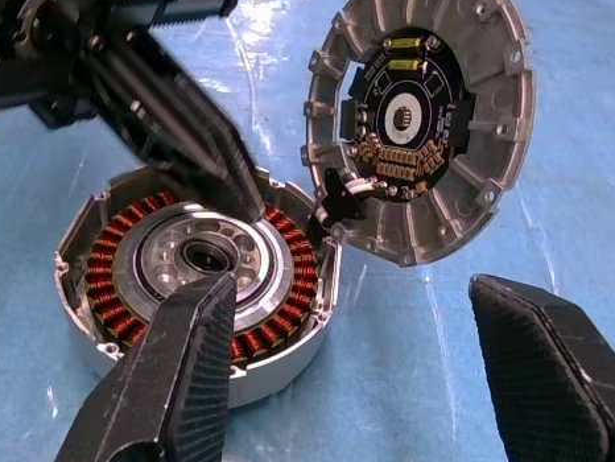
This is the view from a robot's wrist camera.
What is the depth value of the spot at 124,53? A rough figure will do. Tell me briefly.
Looking through the camera, the spot at 124,53 is about 16 cm away.

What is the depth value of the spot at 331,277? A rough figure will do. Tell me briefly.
Looking through the camera, the spot at 331,277 is about 17 cm away.

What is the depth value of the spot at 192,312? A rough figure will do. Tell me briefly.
Looking through the camera, the spot at 192,312 is about 8 cm away.

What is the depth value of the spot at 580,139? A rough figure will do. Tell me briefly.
Looking through the camera, the spot at 580,139 is about 32 cm away.

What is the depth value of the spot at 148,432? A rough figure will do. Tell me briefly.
Looking through the camera, the spot at 148,432 is about 6 cm away.

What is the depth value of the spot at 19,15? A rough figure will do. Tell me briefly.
Looking through the camera, the spot at 19,15 is about 15 cm away.

